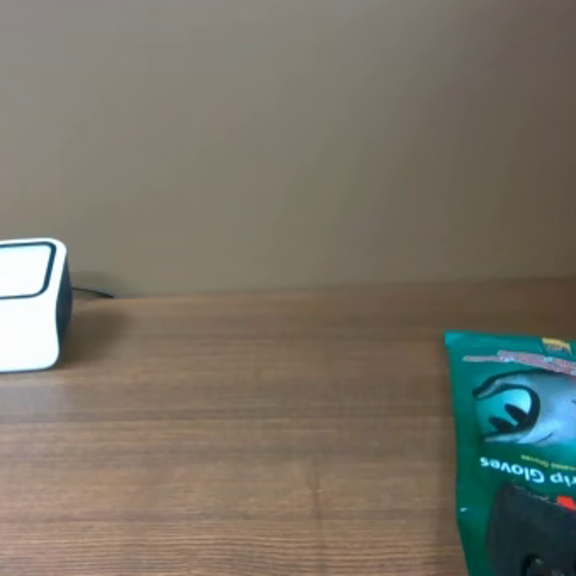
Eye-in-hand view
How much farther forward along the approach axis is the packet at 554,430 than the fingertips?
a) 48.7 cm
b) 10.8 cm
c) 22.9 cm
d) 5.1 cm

c

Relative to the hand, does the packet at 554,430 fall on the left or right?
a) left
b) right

b

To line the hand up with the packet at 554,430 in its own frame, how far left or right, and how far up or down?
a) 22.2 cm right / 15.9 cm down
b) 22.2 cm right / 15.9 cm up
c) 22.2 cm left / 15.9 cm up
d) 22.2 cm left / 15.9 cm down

a

